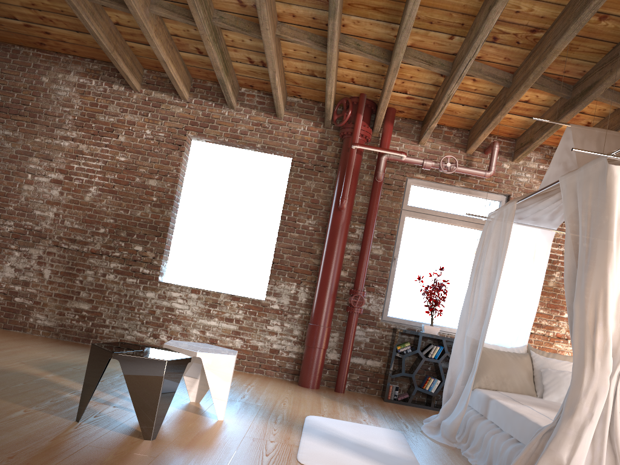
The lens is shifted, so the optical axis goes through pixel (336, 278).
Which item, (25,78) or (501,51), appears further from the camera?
(25,78)

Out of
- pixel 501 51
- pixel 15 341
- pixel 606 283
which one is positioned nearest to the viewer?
pixel 606 283

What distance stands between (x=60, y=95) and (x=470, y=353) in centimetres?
562

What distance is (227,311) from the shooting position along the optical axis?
20.9 feet

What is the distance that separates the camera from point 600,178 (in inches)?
120

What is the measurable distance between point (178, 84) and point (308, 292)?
9.20ft

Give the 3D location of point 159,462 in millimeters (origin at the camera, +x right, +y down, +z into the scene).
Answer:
(-944, 983, 2860)

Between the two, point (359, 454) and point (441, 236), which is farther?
point (441, 236)

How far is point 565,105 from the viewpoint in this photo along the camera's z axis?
520cm

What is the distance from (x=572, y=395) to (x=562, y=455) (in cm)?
34

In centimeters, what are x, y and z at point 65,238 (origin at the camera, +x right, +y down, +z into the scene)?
(-323, -48, 636)

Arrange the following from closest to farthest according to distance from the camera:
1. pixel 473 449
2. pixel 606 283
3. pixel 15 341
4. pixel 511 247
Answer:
pixel 606 283
pixel 473 449
pixel 511 247
pixel 15 341

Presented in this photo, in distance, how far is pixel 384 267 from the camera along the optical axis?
6.45 meters

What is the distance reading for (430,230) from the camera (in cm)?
658

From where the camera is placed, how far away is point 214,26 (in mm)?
4974

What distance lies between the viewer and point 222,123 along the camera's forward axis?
647 cm

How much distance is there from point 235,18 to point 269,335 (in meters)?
3.40

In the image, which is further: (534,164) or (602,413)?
(534,164)

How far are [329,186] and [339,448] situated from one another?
11.8 feet

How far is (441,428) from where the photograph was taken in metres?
4.64

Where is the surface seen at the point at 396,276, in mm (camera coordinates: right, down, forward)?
(731, -28, 6541)

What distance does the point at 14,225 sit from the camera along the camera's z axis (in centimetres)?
635

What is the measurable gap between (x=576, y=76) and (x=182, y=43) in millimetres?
3957
